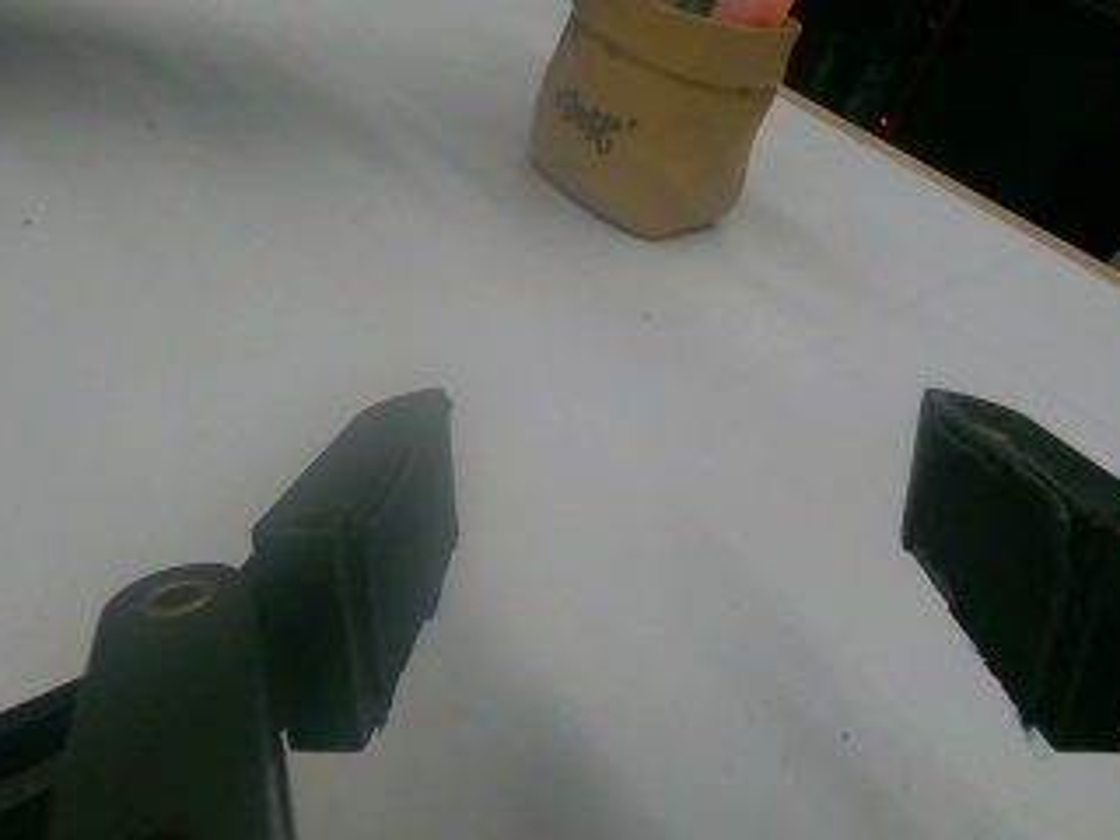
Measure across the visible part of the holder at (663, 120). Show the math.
Actual size ≈ 7.6 cm
Edge pixels: (553, 60), (753, 133)
Size in the image = √((753 − 553)² + (133 − 60)²) = 213 px
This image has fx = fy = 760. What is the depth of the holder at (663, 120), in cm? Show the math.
Depth = focal length × actual size ÷ size in the image = 760 × 7.6 ÷ 213 = 27.1 cm
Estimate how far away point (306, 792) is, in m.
0.11
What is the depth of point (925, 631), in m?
0.17
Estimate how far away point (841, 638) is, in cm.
16.2
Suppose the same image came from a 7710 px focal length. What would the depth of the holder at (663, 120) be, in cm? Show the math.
Depth = focal length × actual size ÷ size in the image = 7710 × 7.6 ÷ 213 = 275.1 cm
